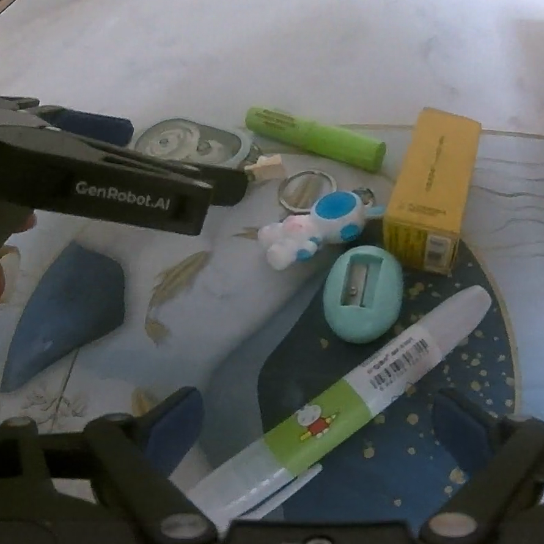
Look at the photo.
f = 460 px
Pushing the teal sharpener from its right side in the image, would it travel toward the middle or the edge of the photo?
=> The middle
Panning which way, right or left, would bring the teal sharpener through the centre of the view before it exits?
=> Right
